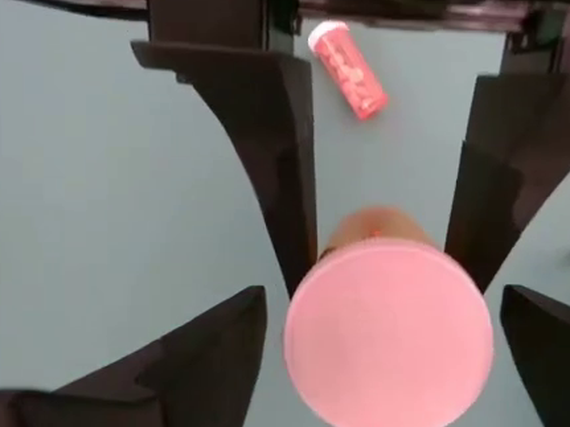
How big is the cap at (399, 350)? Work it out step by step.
Physical span: about 4.5 cm
Opposite edges: (313, 267), (463, 412)
Span in the image = sqrt((463 - 313)^2 + (412 - 267)^2) = 209 px
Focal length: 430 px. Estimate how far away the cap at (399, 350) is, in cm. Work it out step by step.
Depth = focal length * physical span / span in the image = 430 * 4.5 / 209 = 9.3 cm
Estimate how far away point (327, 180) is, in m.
0.272
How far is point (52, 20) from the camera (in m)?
0.266
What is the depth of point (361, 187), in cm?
27.4
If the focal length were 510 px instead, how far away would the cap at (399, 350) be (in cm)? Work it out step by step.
Depth = focal length * physical span / span in the image = 510 * 4.5 / 209 = 11.0 cm
